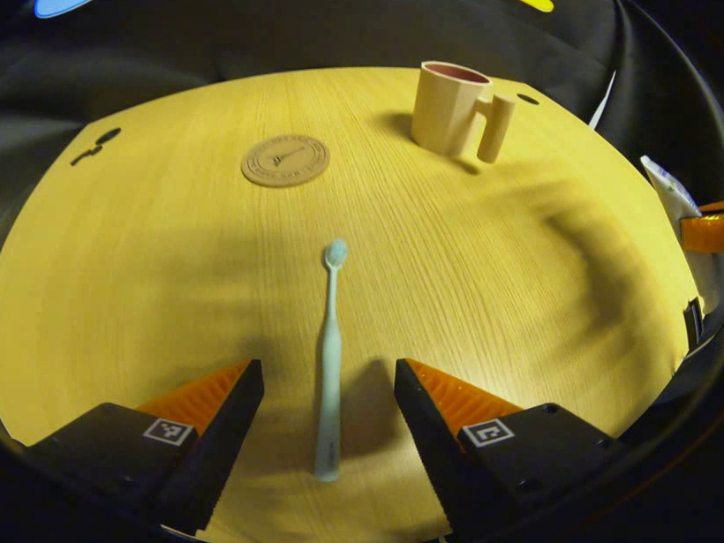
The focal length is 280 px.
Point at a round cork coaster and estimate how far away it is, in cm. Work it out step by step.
Pixel: (285, 160)
Edge pixels: (241, 169), (328, 152)
Apparent size = sqrt((328 - 241)^2 + (169 - 152)^2) = 89 px
Actual size: about 8.7 cm
Depth = focal length * actual size / apparent size = 280 * 8.7 / 89 = 27.4 cm
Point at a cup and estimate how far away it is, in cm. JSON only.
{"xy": [455, 89], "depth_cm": 19.7}
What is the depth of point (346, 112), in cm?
32.5
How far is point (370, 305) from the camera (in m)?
0.17
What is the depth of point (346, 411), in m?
0.13
